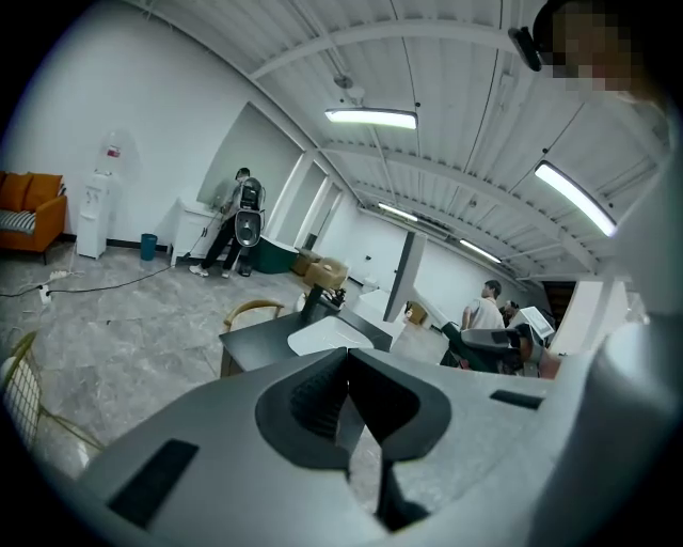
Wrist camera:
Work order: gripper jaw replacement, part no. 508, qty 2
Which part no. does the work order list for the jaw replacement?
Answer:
Part no. 508
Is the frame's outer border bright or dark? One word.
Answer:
Dark
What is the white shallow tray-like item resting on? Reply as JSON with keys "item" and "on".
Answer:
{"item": "white tray", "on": "dark grey table"}
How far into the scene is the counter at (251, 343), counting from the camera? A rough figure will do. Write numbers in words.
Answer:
Forty-two centimetres.
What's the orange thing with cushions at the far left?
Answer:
A sofa
